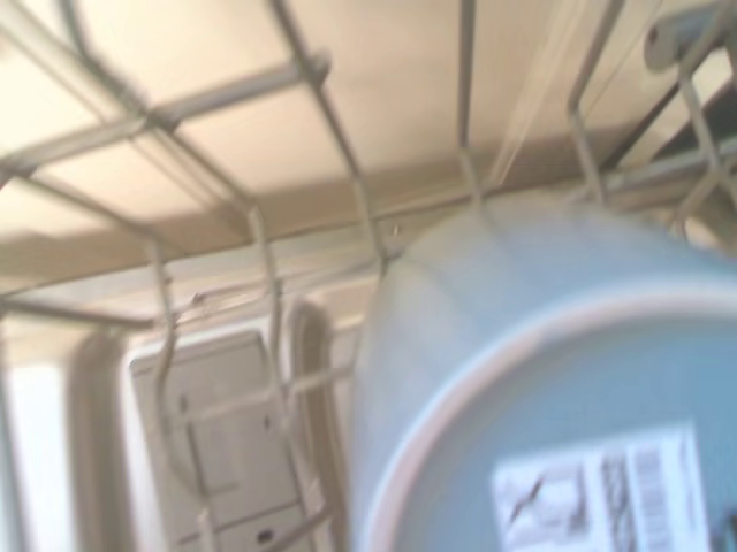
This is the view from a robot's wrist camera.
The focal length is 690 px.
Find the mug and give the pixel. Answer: column 541, row 381
